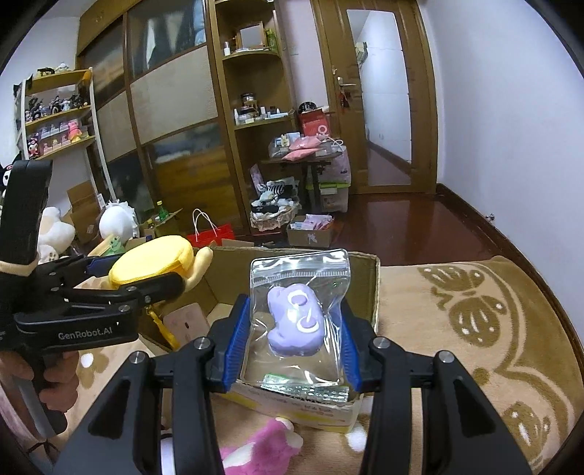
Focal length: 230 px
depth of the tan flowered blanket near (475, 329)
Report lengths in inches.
8.0 in
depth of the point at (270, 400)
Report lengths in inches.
5.0 in
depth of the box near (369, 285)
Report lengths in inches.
8.6 in
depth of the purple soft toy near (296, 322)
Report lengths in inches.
4.0 in
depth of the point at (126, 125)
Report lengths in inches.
43.6 in
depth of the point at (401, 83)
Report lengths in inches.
51.1 in
